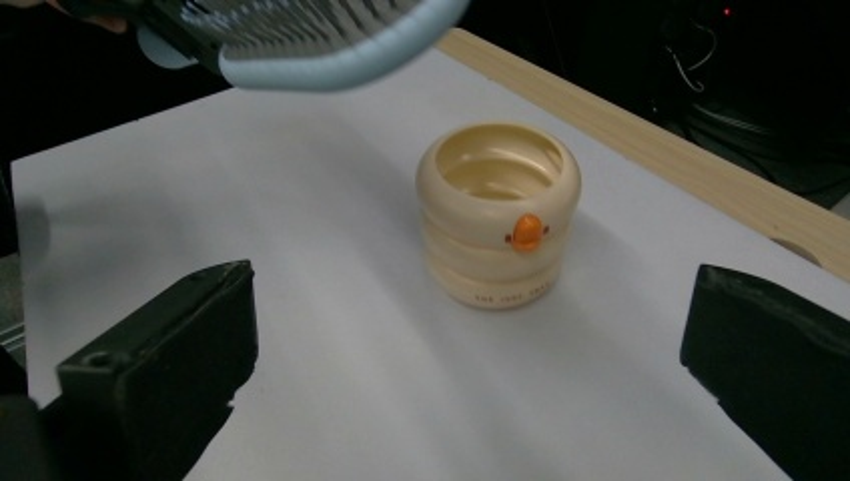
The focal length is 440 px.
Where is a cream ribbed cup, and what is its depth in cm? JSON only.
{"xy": [498, 215], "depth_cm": 24.2}
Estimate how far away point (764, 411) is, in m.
0.072
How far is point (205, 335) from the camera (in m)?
0.070
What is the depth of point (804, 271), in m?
0.314
